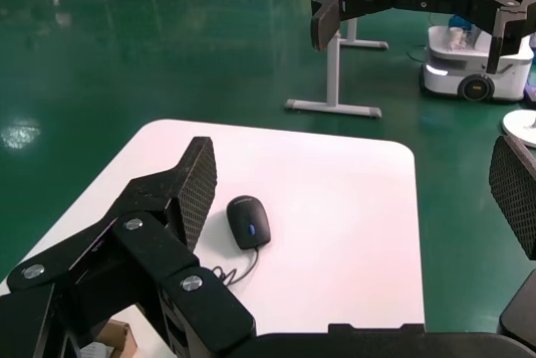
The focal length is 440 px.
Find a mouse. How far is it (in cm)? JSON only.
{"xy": [246, 211], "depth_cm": 64.6}
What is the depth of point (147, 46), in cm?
269.7
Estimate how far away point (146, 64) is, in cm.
249.9
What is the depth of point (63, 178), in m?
1.71
